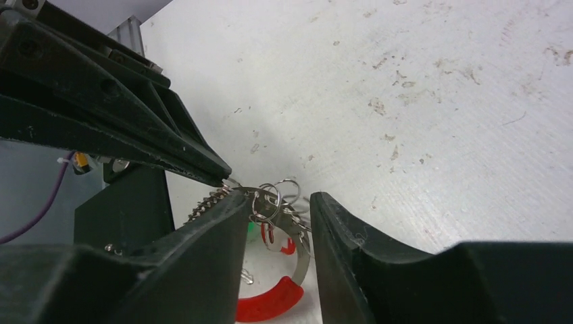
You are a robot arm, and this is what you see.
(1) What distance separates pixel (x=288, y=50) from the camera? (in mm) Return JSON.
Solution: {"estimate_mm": 345}
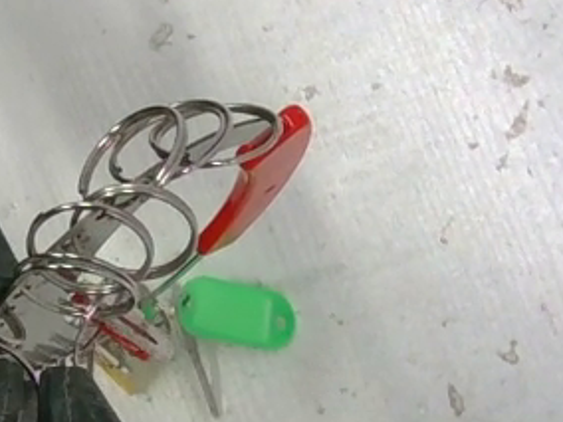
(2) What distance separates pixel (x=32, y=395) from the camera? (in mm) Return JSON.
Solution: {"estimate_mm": 115}
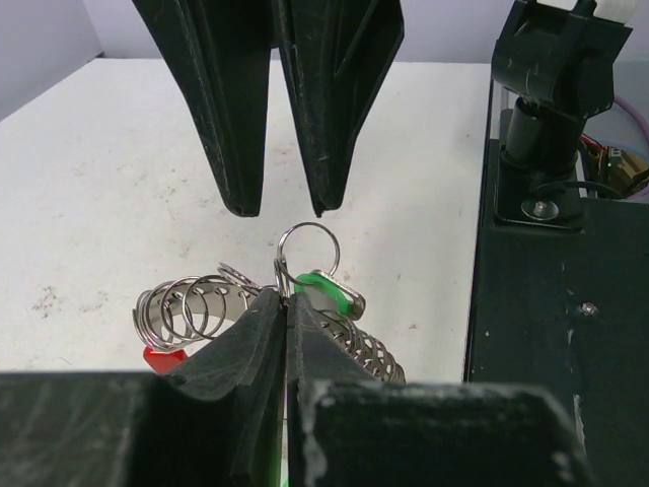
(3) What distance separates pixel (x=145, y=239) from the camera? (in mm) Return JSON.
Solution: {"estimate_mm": 422}
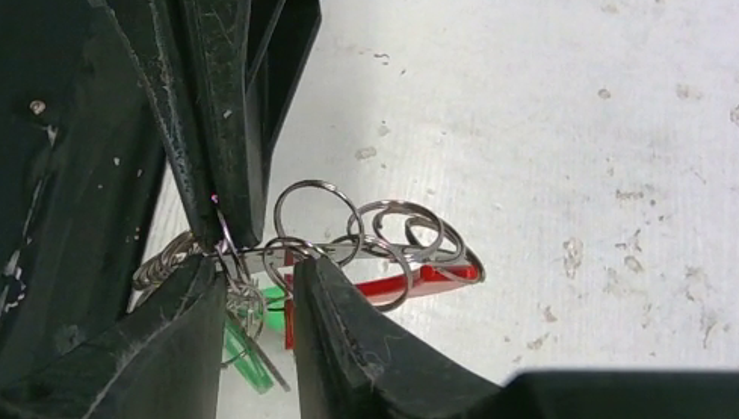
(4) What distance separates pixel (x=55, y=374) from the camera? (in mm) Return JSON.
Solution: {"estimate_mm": 77}
